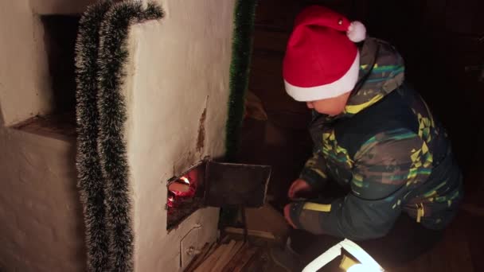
width (the red santa hat at column 322, row 55) ... 0.8 feet.
the firebox opening at column 185, row 195 depth value ... 6.3 feet.
the boy at column 364, row 134 range from camera ... 5.2 feet.
